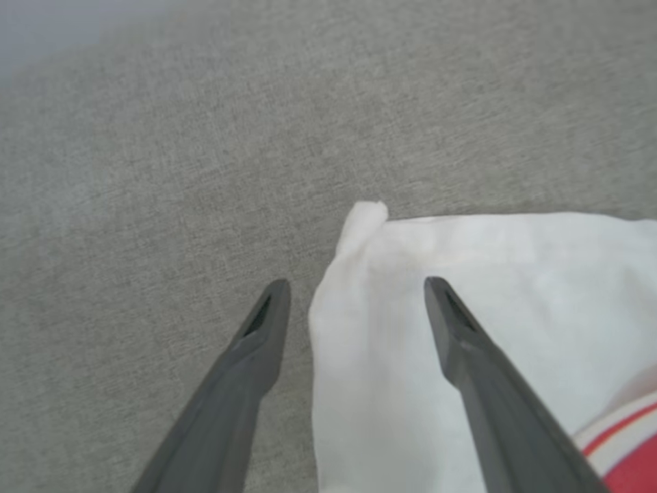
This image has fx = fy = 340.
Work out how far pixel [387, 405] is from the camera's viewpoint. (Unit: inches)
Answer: 5.5 inches.
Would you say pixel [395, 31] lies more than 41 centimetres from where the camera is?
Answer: No.
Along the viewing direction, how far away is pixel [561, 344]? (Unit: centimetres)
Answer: 13.4 centimetres.
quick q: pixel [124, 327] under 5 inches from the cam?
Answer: No.
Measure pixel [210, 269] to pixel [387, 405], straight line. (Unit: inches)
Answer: 4.0 inches.
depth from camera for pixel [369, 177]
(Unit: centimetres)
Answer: 16.0 centimetres.
